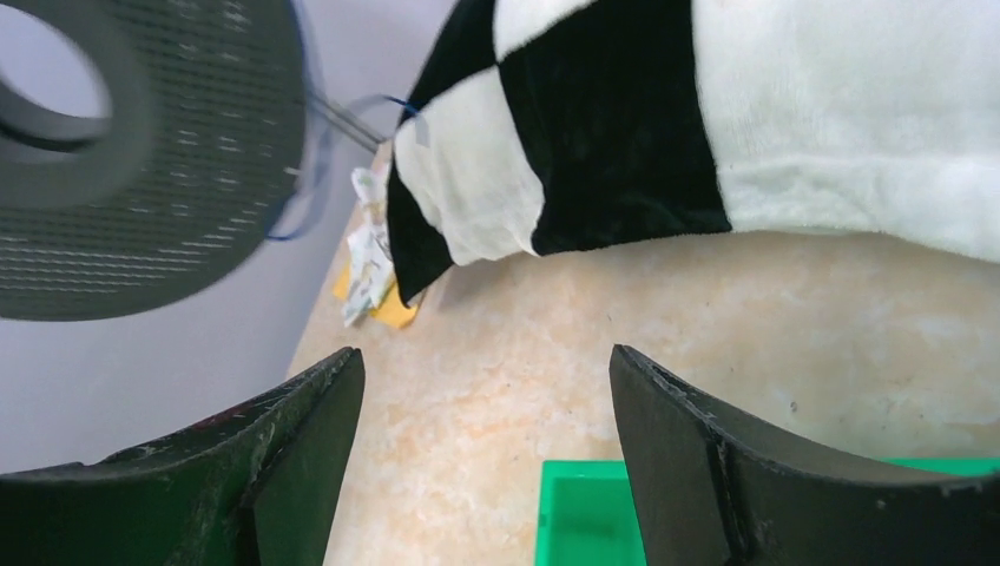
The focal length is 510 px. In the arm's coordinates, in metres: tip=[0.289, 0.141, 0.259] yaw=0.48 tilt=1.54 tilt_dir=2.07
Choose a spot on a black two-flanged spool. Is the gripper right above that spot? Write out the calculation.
Black two-flanged spool: at (144, 191)
Going straight down, the gripper lands at: (766, 516)
Offset right in the picture ≈ -0.109 m
Offset up in the picture ≈ 0.079 m
Picture right, in the arm's axes = (cos(yaw), sin(yaw)) = (cos(0.48), sin(0.48)) = (0.887, 0.462)
Picture up, in the arm's axes = (-sin(yaw), cos(yaw)) = (-0.462, 0.887)
Move = offset right * picture right + offset up * picture up = -0.109 * (0.887, 0.462) + 0.079 * (-0.462, 0.887) = (-0.133, 0.020) m
New position = tip + move = (0.289, 0.141) + (-0.133, 0.020) = (0.156, 0.161) m
Distance to move = sqrt((-0.133)^2 + 0.020^2) = 0.134 m
Lined up (within 0.02 m)? 0.134 >= 0.02, so no
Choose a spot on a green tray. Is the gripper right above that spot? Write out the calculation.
Green tray: at (589, 525)
Going straight down, the gripper lands at: (766, 516)
Offset right in the picture ≈ -0.096 m
Offset up in the picture ≈ 0.002 m
Picture right, in the arm's axes = (cos(yaw), sin(yaw)) = (cos(0.48), sin(0.48)) = (0.887, 0.462)
Picture up, in the arm's axes = (-sin(yaw), cos(yaw)) = (-0.462, 0.887)
Move = offset right * picture right + offset up * picture up = -0.096 * (0.887, 0.462) + 0.002 * (-0.462, 0.887) = (-0.086, -0.043) m
New position = tip + move = (0.289, 0.141) + (-0.086, -0.043) = (0.203, 0.098) m
Distance to move = sqrt((-0.086)^2 + (-0.043)^2) = 0.096 m
Lined up (within 0.02 m)? 0.096 >= 0.02, so no
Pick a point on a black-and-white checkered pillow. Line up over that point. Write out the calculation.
Black-and-white checkered pillow: at (637, 120)
Going straight down, the gripper lands at: (766, 516)
Offset right in the picture ≈ 0.037 m (as if seen from straight overhead; perspective puts the point's pixel left of the landing spot)
Offset up in the picture ≈ 0.175 m
Picture right, in the arm's axes = (cos(yaw), sin(yaw)) = (cos(0.48), sin(0.48)) = (0.887, 0.462)
Picture up, in the arm's axes = (-sin(yaw), cos(yaw)) = (-0.462, 0.887)
Move = offset right * picture right + offset up * picture up = 0.037 * (0.887, 0.462) + 0.175 * (-0.462, 0.887) = (-0.048, 0.172) m
New position = tip + move = (0.289, 0.141) + (-0.048, 0.172) = (0.241, 0.313) m
Distance to move = sqrt((-0.048)^2 + 0.172^2) = 0.179 m
Lined up already (within 0.02 m)? 0.179 >= 0.02, so no
